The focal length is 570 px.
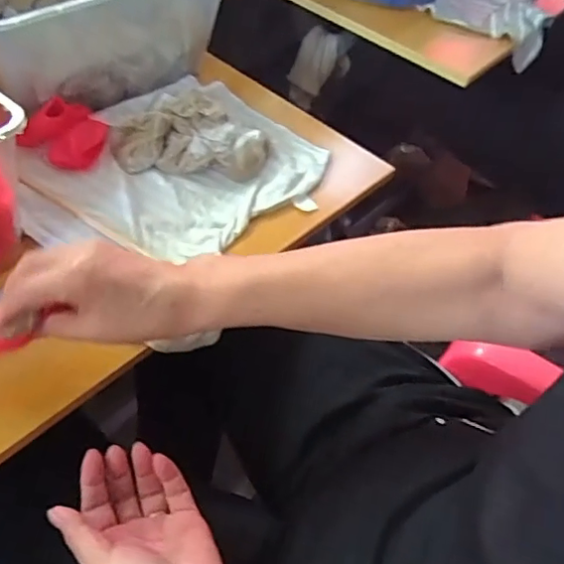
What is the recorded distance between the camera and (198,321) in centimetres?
37.4

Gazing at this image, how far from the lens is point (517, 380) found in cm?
50.7

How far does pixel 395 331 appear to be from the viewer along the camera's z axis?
1.353 ft

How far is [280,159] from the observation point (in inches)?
24.40

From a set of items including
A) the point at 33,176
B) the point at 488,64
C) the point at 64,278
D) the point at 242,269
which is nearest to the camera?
the point at 64,278

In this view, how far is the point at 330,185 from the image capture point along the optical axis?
2.019 ft

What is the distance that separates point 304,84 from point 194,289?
787 millimetres

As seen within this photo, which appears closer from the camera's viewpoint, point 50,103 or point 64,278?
point 64,278

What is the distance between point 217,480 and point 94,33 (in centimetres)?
47.2

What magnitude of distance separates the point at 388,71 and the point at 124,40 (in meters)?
0.564

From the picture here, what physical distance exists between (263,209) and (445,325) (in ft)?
0.760

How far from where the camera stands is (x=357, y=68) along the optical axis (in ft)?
3.394

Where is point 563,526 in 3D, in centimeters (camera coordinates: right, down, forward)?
(10.4, 9.2, 23.3)

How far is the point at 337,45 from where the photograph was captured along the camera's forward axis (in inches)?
39.58

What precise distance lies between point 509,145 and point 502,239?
64.8cm

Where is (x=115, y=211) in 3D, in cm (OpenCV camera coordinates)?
(-16.2, -6.9, 53.3)

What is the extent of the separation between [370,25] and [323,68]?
11.21 inches

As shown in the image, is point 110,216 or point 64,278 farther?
point 110,216

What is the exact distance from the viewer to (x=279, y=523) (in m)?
0.464

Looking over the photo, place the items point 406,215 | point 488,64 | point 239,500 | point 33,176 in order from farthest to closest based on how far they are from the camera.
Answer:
point 406,215
point 488,64
point 33,176
point 239,500

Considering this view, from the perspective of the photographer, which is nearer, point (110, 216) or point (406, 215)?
point (110, 216)

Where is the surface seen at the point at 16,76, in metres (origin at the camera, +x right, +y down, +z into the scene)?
(-0.271, -0.209, 0.546)

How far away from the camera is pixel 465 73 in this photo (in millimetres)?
717
